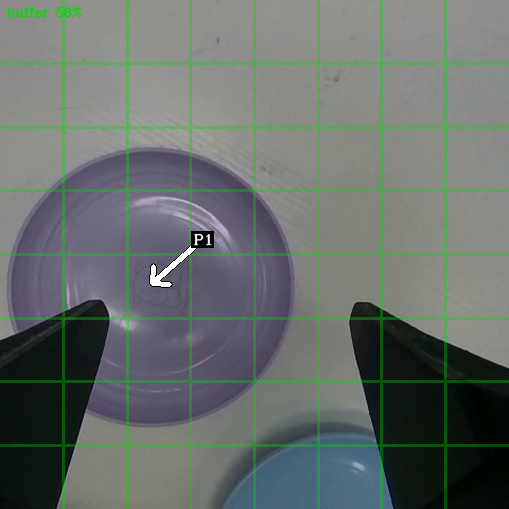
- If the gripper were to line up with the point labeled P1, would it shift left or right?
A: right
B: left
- B
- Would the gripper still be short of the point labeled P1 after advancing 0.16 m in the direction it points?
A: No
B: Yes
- A
